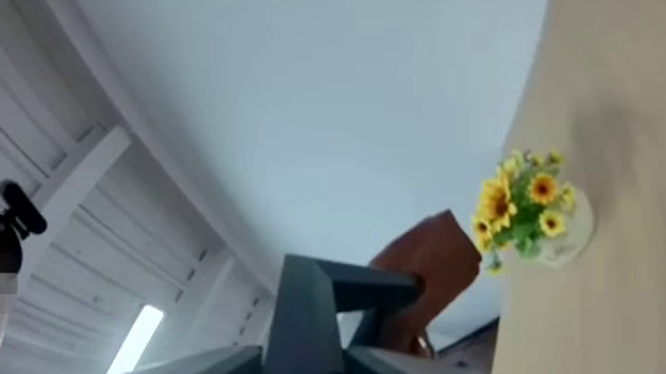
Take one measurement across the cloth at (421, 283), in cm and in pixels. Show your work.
Real size ≈ 6.7 cm
Opposite edges: (378, 254), (450, 302)
Apparent size = √((450 - 378)² + (302 - 254)²) = 87 px
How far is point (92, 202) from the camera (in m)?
1.541
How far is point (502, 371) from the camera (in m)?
0.419
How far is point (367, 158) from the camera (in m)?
1.081
